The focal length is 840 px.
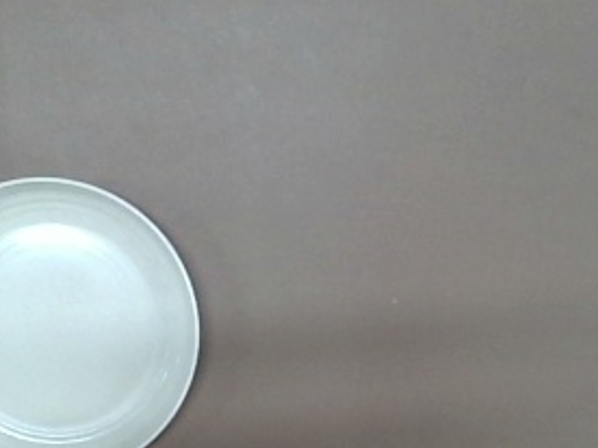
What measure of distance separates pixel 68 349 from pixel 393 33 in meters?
0.297

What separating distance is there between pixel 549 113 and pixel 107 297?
1.027ft

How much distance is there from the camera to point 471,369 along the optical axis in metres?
0.571

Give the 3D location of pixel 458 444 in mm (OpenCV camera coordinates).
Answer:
(109, 152, 573)

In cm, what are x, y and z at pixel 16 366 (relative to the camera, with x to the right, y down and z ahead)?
(-19.1, 9.6, 54.7)

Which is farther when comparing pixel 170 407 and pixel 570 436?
pixel 570 436

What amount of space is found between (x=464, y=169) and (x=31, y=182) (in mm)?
280

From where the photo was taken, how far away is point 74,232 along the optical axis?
545mm

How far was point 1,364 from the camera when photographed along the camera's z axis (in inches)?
21.48

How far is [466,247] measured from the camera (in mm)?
567

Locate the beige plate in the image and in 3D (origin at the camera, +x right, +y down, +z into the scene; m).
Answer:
[48,330], at (-0.168, 0.071, 0.548)

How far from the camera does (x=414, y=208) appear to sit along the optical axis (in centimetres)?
56.4

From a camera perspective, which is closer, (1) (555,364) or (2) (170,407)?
(2) (170,407)

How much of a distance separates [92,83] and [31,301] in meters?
0.149

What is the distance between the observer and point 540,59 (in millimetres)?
564

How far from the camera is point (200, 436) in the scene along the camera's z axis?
1.844 ft

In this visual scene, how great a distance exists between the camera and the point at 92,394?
0.550 metres
